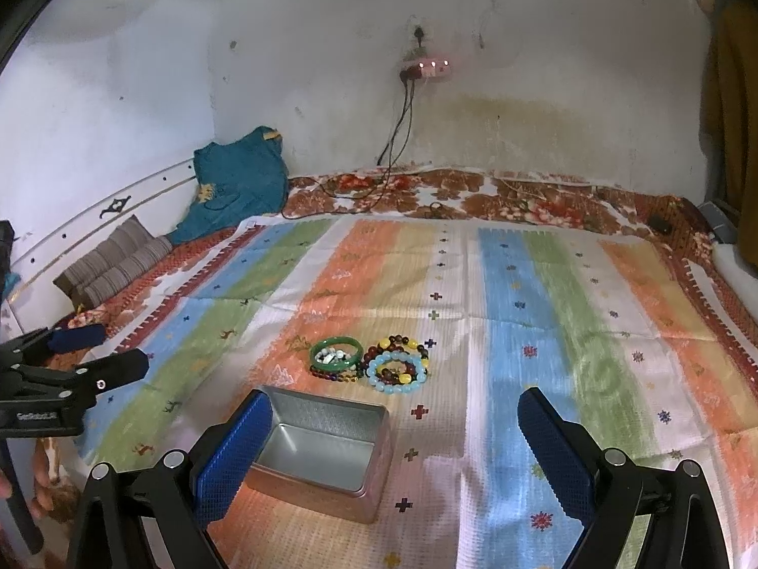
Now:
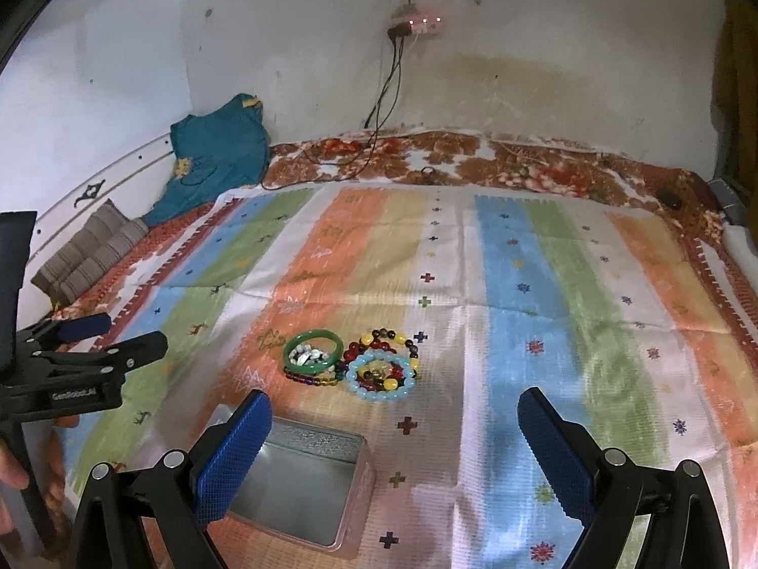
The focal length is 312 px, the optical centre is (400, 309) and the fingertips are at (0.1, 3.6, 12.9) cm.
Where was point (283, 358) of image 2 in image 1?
[310, 358]
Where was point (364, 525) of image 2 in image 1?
[381, 494]
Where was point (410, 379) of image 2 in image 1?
[422, 375]
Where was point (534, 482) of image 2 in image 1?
[530, 459]
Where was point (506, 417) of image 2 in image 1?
[504, 406]
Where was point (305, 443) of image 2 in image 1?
[331, 422]
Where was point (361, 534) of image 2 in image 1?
[379, 502]
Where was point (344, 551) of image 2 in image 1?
[363, 515]
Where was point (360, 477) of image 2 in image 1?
[378, 453]
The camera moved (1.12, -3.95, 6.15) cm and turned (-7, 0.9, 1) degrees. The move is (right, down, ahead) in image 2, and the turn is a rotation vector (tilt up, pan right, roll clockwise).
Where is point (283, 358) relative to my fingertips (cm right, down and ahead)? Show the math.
Match in image 1: (310, 358)
Lens distortion: small
Without the rotation = (310, 358) rotated by (7, -0.9, -1) degrees = (306, 321)
Parallax in y = 321 − 358 = -37 px
Pixels from centre = 321 − 309 = 12 px
Depth = (focal length × move down − pixels from centre × move ahead) / parallax = (312 × (-3.95) − 12 × 6.15) / (-37) = (-1232.4 − 73.8) / (-37) = -1306.2 / (-37) = 35.3 cm
Right of the camera ≈ -14.0 cm
Down from the camera ≈ 5.8 cm
Offset = (right, down, depth) − fingertips = (-14.0, 5.8, 35.3) − (0.1, 3.6, 12.9) = (-14.1, 2.2, 22.4) cm
Between the fingers? no
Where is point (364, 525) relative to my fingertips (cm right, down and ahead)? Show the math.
Match in image 1: (381, 494)
Lens distortion: too large to triangulate
Depth by eye ≈ 21.1 cm
Right of the camera ≈ -2.9 cm
Down from the camera ≈ 17.9 cm
Offset = (right, down, depth) − fingertips = (-2.9, 17.9, 21.1) − (0.1, 3.6, 12.9) = (-3.0, 14.3, 8.2) cm
Between the fingers? no
